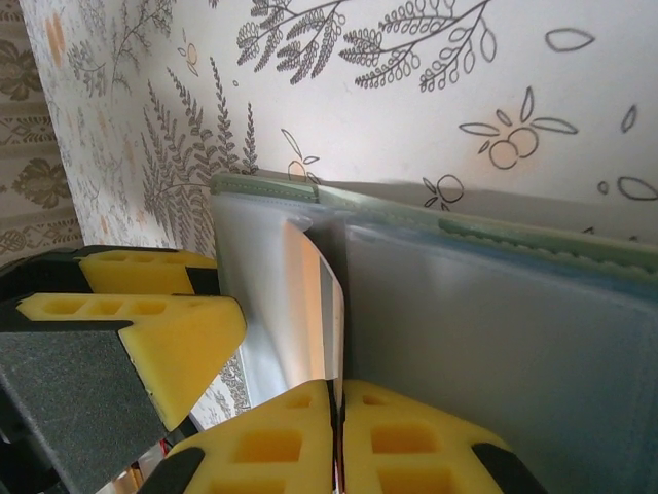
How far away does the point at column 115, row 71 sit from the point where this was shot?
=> 23.0cm.
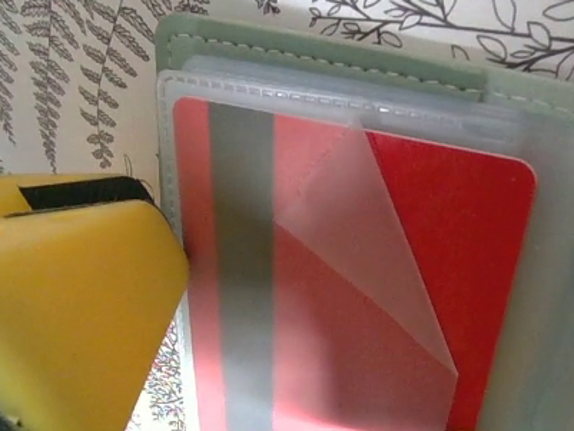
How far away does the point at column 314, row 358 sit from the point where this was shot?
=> 9.5cm.
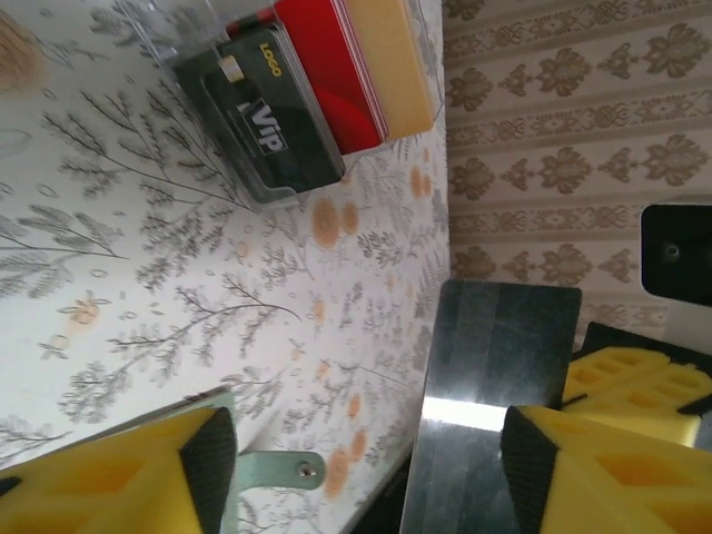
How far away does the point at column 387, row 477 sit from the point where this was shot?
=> 44.8cm.
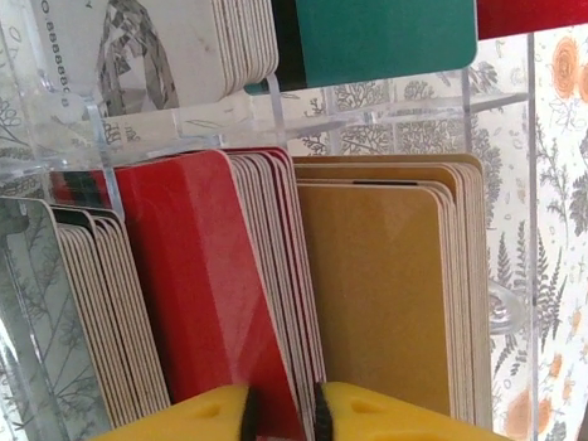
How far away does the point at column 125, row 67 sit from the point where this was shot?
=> 9.0cm.
